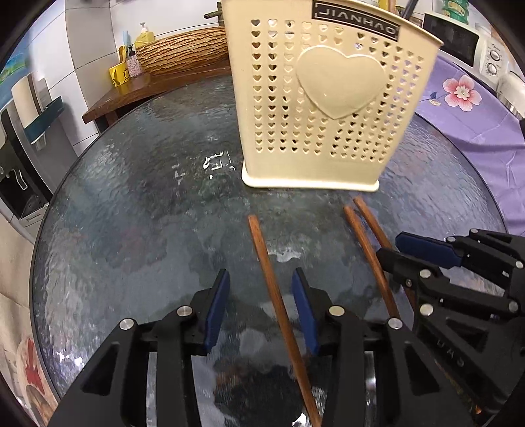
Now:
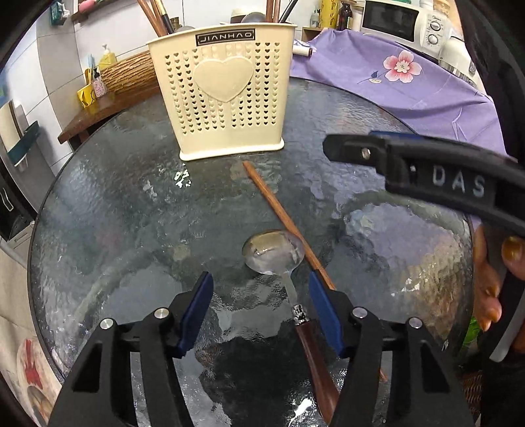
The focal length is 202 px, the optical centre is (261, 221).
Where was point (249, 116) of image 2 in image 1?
[357, 144]
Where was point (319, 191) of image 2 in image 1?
hidden
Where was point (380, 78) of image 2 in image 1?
[439, 100]
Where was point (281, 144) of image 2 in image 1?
[375, 186]
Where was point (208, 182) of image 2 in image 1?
[288, 230]
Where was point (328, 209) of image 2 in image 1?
hidden
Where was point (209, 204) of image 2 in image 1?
[292, 271]
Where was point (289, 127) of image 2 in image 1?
hidden
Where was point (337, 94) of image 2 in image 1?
hidden
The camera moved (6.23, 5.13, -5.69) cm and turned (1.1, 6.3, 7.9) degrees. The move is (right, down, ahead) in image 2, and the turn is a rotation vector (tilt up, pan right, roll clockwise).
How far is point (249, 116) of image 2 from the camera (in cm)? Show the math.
Match in image 1: (357, 144)
Lens distortion: too large to triangulate
Estimated depth ≈ 19.8 cm
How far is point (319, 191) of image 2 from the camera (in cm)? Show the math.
Match in image 1: hidden, so can't triangulate
Estimated depth ≈ 20.2 cm
